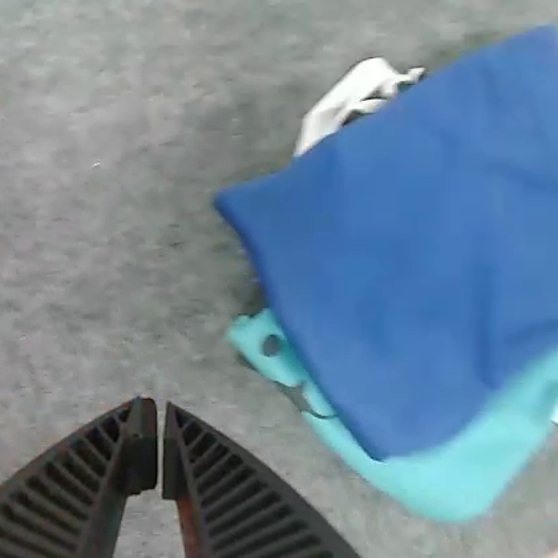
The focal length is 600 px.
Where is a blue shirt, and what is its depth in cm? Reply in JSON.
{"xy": [424, 226], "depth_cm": 26.5}
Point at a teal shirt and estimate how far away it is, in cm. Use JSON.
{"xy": [449, 464], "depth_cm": 26.5}
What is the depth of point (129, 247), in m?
0.294
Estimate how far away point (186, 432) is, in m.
0.125
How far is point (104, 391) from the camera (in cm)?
28.9
